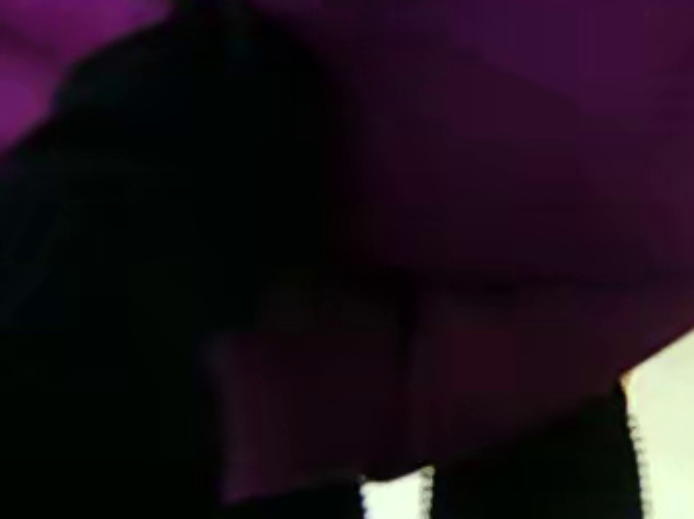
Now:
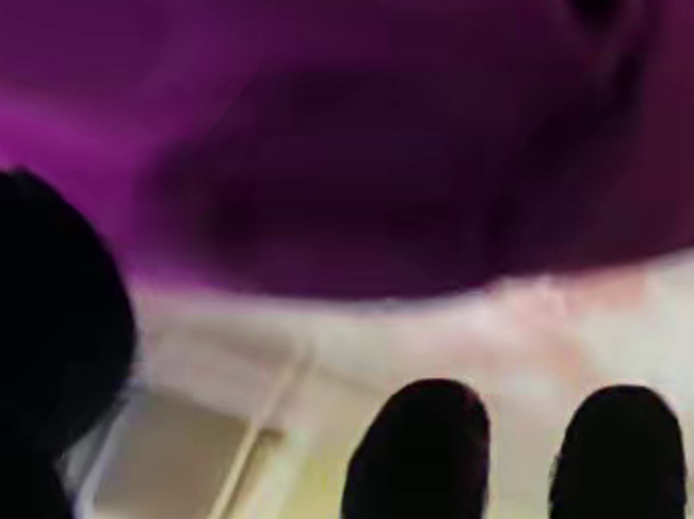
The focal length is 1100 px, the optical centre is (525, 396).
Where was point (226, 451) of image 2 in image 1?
hidden
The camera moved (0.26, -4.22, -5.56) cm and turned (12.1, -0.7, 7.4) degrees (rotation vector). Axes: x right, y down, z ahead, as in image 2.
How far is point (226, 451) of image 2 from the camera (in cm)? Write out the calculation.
In image 1: hidden, so can't triangulate
Depth ≈ 70.4 cm
